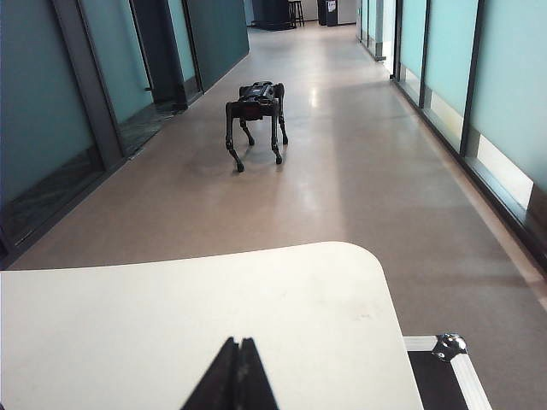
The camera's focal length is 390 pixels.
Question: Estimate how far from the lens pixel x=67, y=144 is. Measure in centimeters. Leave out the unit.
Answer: 227.0

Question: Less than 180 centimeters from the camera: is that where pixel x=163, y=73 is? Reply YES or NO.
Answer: NO

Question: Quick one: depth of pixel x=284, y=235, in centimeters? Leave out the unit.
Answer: 179.7

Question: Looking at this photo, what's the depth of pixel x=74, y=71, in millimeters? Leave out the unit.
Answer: 2314

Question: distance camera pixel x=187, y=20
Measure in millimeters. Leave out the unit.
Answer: 4205

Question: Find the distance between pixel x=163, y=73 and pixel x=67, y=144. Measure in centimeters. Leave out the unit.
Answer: 172.9

